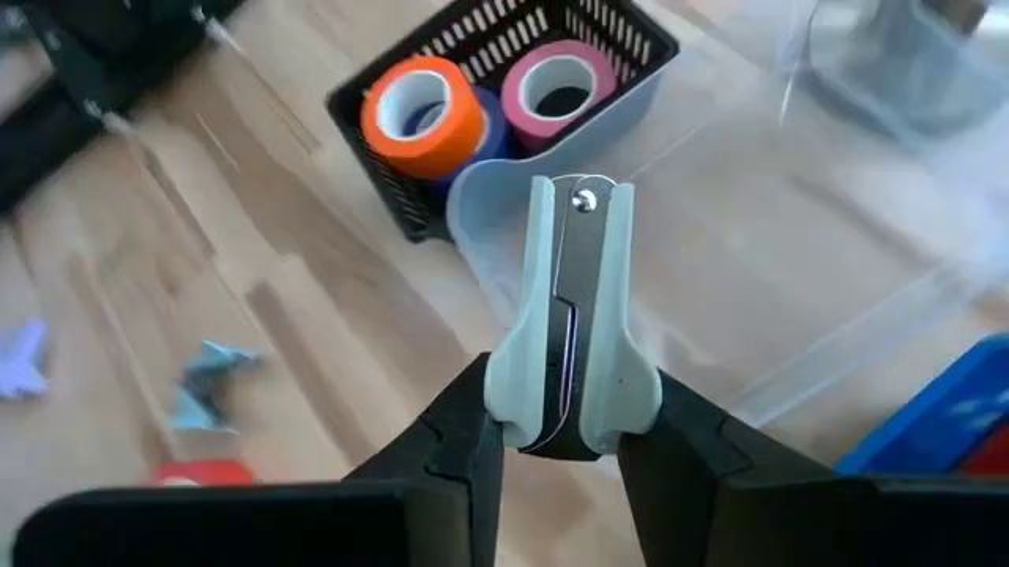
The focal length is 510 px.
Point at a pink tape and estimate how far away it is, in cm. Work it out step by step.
Location: (565, 63)
Edges: (509, 118), (598, 51)
Apparent size = √((598 − 509)² + (118 − 51)²) = 111 px
Physical size ≈ 6.0 cm
Distance = focal length × physical size / apparent size = 510 × 6.0 / 111 = 27.6 cm
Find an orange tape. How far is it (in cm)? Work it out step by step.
Location: (426, 81)
Edges: (384, 158), (464, 78)
Apparent size = √((464 − 384)² + (158 − 78)²) = 113 px
Physical size ≈ 5.8 cm
Distance = focal length × physical size / apparent size = 510 × 5.8 / 113 = 26.2 cm
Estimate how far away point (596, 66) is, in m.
0.275
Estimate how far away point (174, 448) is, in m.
0.306
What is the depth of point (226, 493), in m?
0.036
